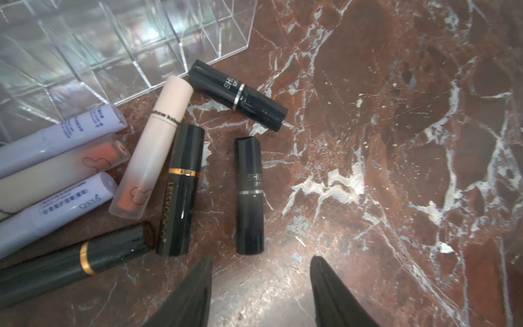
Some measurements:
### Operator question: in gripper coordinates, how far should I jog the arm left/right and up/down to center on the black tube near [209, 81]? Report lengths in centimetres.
left by 3.6 centimetres, up by 7.8 centimetres

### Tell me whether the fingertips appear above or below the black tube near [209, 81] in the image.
below

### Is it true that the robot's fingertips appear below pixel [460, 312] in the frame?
no

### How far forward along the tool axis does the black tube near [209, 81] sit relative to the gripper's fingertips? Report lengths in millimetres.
79 millimetres

